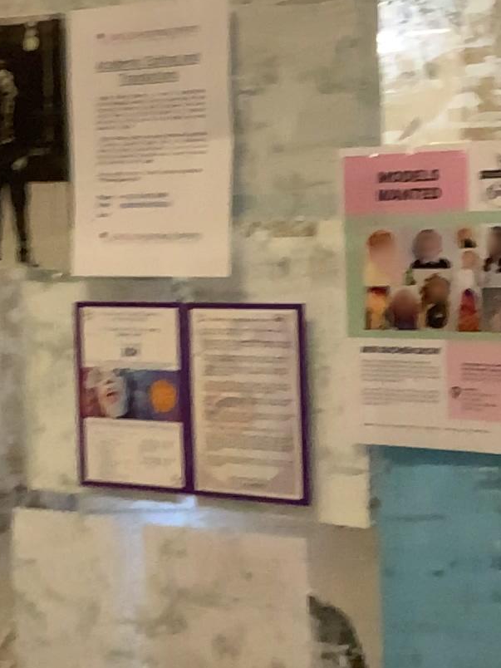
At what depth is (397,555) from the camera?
4.44ft

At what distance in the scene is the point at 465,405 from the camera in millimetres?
1274

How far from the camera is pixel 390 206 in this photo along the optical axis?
4.24ft

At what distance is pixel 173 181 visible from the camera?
1.42m

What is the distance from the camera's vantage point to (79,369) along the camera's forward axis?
4.97 feet

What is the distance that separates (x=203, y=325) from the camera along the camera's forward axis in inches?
55.8

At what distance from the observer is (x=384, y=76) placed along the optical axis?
4.28ft

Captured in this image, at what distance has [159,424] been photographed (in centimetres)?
146

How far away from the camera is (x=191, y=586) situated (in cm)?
149
